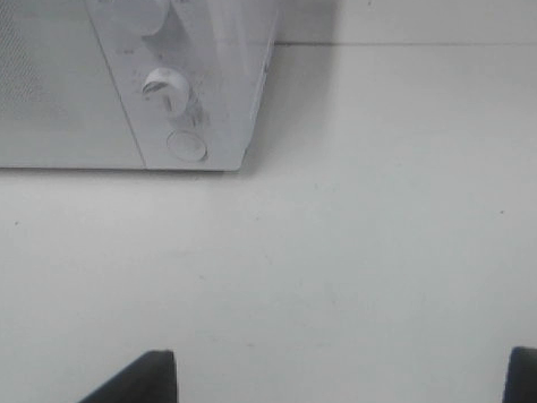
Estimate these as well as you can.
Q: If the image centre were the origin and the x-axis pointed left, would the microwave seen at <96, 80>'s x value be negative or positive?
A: positive
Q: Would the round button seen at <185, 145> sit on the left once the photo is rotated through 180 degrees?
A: no
